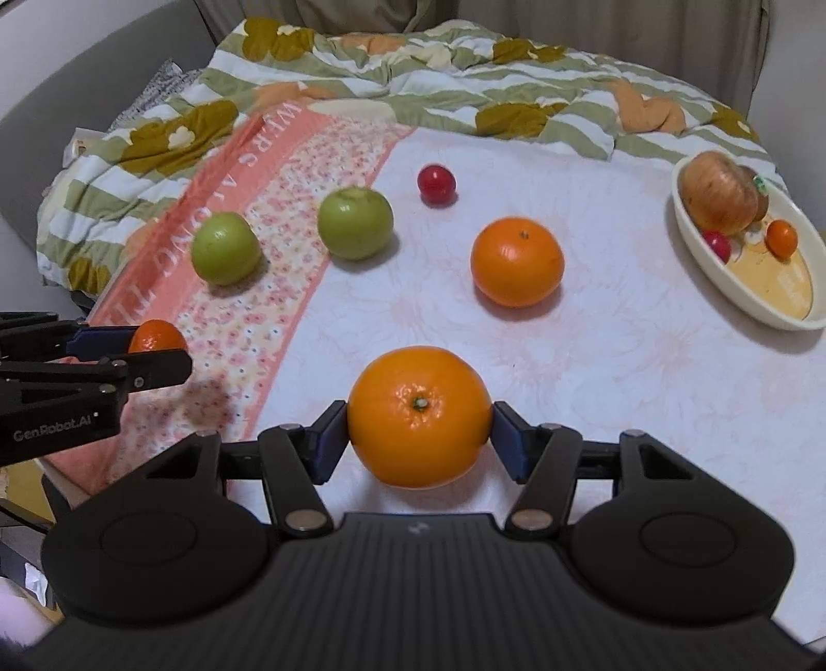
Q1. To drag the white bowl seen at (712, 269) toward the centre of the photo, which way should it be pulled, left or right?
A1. left

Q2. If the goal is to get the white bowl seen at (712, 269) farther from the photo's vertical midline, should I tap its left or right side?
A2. left

